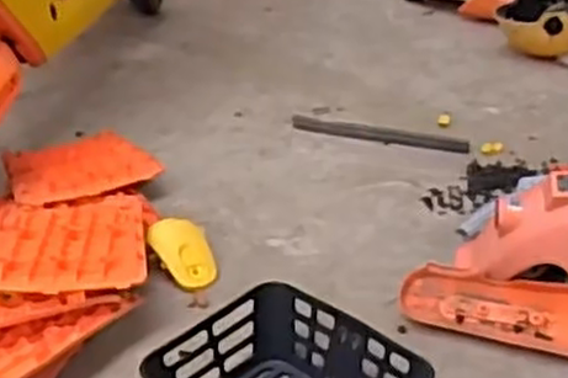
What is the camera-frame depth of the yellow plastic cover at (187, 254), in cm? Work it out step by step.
Opposite edges: (163, 218), (205, 288)
True size across the view: about 14.1 cm
Size in the image = sqrt((205 - 163)^2 + (288 - 218)^2) = 82 px
Focal length: about 880 px
Depth = focal length * true size / size in the image = 880 * 14.1 / 82 = 151.3 cm
